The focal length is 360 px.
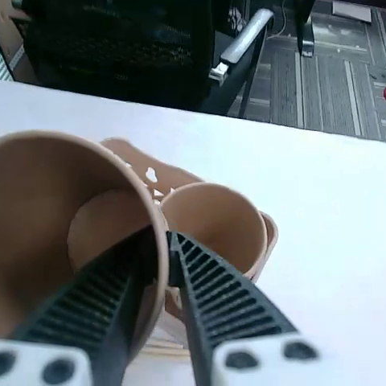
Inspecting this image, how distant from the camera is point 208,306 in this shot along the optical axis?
0.320 ft

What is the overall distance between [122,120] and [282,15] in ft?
5.509

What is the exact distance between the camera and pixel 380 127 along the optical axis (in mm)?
1506

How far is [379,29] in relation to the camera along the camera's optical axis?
1.884 meters

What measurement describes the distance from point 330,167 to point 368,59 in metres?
1.532

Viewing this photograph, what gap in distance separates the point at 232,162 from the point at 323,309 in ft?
0.667

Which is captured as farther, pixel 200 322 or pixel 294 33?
pixel 294 33

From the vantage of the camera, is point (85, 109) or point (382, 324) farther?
point (85, 109)

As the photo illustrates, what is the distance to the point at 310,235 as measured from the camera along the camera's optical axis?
1.412 ft

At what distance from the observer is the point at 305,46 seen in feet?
5.493

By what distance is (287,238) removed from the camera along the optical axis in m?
0.426

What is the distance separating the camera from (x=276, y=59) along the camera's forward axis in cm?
171.3

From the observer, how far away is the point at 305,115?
152.5 centimetres

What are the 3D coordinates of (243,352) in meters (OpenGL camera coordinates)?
(0.011, -0.035, -0.081)

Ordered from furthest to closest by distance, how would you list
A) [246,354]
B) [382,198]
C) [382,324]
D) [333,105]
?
[333,105]
[382,198]
[382,324]
[246,354]

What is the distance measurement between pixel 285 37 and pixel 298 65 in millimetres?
200

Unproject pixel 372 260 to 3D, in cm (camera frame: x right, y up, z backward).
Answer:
(19.8, -7.5, -41.8)

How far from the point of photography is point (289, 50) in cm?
175.6

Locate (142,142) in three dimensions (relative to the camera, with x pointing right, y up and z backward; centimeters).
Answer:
(-6.8, 6.8, -49.1)

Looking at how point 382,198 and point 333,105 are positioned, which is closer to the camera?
point 382,198

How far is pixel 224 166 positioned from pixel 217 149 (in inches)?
1.14

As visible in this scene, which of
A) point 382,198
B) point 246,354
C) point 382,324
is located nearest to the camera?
point 246,354

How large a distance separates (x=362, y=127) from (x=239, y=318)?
158.3 cm
